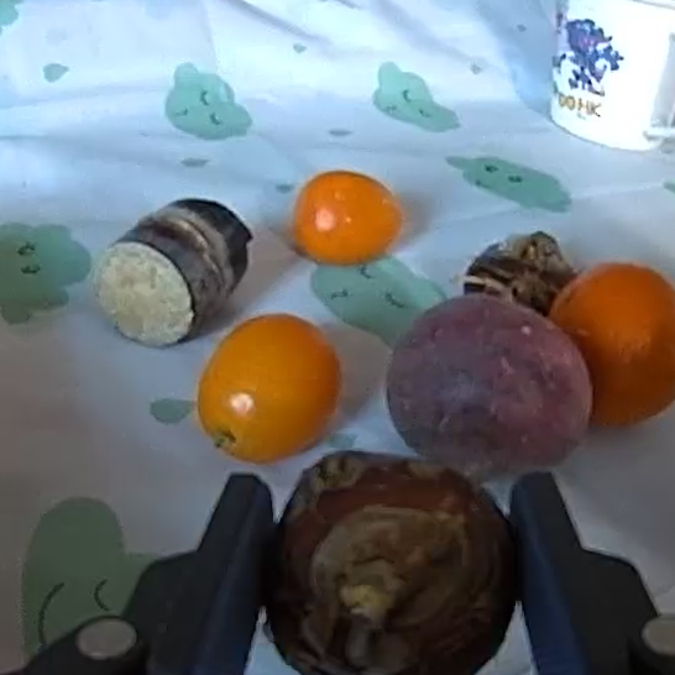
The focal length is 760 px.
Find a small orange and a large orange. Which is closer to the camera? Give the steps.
Small orange: pixel (345, 216), depth ≈ 26.8 cm
Large orange: pixel (626, 340), depth ≈ 20.1 cm
Comparison: 20.1 < 26.8
Closer to the camera: large orange
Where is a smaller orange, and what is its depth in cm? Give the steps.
Location: (271, 387)
Edges: (237, 458), (306, 320)
Span in pixels = √((306 − 237)² + (458 − 320)²) = 154 px
Real span ≈ 4.0 cm
Distance from the camera = focal length × real span ÷ span in pixels = 760 × 4.0 ÷ 154 = 19.7 cm
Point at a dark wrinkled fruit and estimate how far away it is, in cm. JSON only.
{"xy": [518, 270], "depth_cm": 24.4}
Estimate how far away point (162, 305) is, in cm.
22.3
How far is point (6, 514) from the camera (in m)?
0.17
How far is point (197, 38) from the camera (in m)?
0.41
